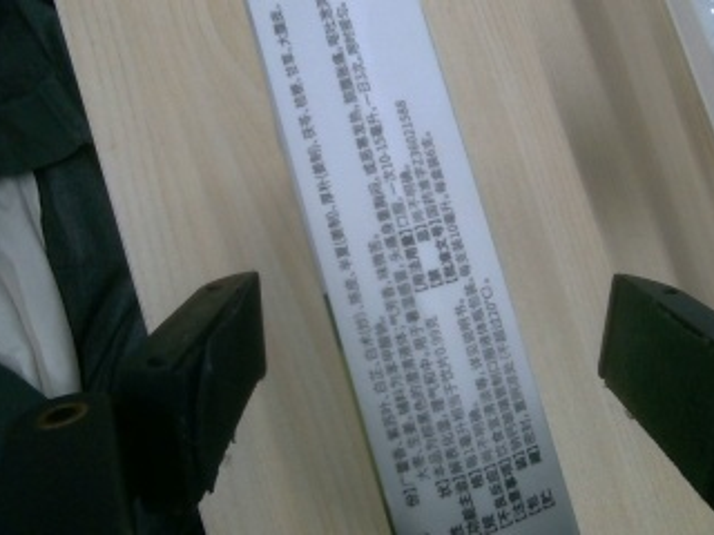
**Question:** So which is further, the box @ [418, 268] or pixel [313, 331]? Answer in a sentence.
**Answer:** Of the two, the box @ [418, 268] and pixel [313, 331], the farther is pixel [313, 331].

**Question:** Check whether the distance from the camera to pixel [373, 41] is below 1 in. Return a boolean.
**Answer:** False

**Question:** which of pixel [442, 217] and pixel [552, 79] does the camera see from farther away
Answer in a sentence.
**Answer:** When pixel [442, 217] and pixel [552, 79] are compared by camera distance, the farther is pixel [552, 79].

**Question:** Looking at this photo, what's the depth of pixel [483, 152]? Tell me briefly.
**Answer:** The image puts pixel [483, 152] at a depth of 6.8 in.

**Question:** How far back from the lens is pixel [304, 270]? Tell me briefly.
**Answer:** The camera sees pixel [304, 270] at a depth of 6.6 in.

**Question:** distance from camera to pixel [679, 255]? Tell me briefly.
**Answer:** Pixel [679, 255] sits 6.7 in from the camera.

